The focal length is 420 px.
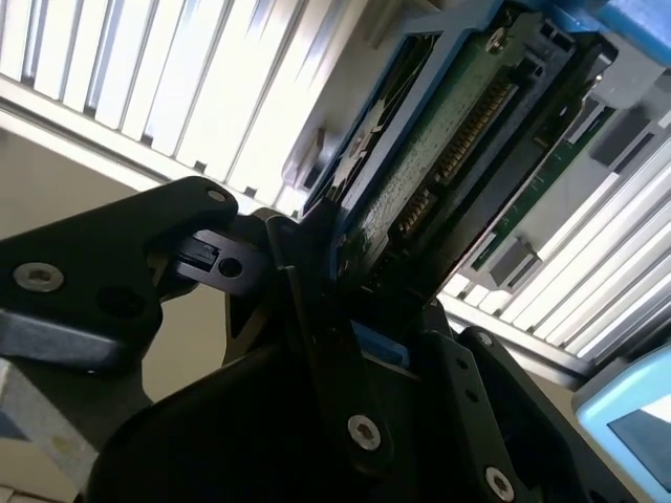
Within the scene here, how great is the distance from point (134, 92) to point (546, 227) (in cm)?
31.4

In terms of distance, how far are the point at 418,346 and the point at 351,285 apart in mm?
24

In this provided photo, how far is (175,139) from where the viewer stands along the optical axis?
0.297 metres

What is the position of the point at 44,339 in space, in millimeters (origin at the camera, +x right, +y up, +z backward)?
(-43, -13, -61)

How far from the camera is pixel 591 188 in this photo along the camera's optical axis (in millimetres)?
299

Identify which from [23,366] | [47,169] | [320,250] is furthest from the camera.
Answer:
[47,169]

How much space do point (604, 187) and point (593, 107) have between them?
77 mm

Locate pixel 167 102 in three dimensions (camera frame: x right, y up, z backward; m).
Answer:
(-0.114, 0.101, -0.284)

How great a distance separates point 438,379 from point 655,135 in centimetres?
26.6

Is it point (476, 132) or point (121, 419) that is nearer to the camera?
point (121, 419)

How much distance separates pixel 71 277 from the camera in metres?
0.069

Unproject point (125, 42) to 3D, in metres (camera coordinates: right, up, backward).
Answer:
(-0.134, 0.133, -0.265)

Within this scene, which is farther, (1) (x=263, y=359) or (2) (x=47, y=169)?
(2) (x=47, y=169)

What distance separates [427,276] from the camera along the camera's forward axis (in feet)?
0.355

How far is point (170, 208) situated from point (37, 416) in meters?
0.051

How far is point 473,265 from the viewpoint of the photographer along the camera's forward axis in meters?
0.307

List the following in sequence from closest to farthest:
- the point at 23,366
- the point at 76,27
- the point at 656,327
1. the point at 23,366
2. the point at 76,27
3. the point at 656,327

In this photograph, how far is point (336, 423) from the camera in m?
0.065

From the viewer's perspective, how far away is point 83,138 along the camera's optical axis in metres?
0.304

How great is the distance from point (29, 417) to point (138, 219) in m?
0.042

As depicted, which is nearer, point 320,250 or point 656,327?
point 320,250

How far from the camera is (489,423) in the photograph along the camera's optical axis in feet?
0.271

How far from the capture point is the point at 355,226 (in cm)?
12.6
